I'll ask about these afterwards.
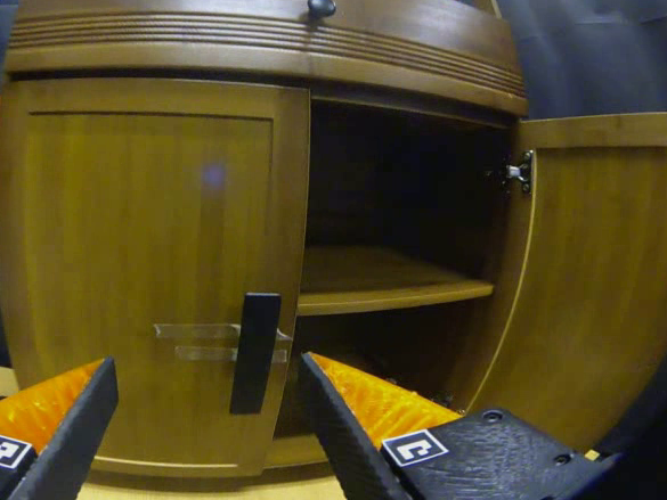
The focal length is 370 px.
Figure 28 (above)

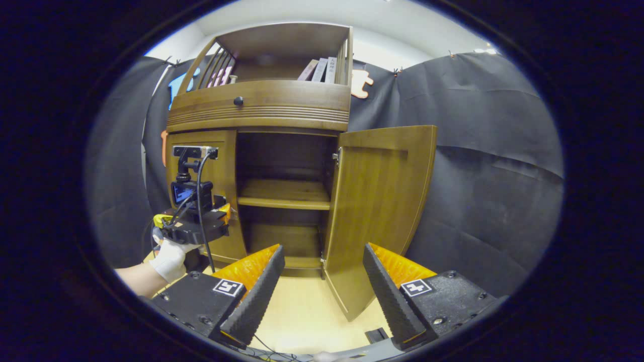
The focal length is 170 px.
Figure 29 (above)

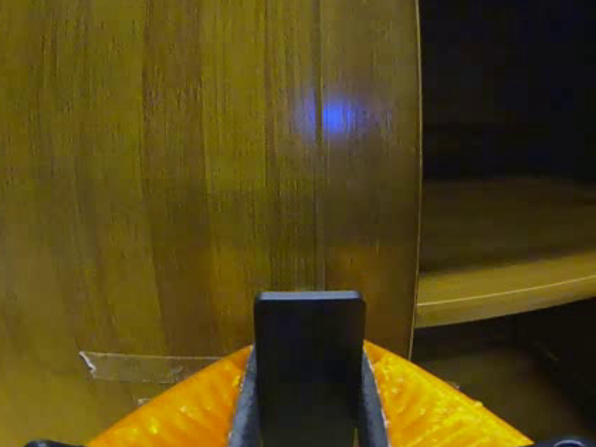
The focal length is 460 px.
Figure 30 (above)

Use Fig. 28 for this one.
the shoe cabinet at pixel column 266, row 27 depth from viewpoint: 24.0 cm
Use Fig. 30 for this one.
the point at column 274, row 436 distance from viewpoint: 13.0 cm
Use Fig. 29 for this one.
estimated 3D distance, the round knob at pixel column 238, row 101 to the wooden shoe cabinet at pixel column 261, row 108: 6.9 cm
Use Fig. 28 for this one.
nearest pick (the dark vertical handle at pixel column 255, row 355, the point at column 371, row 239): the dark vertical handle at pixel column 255, row 355
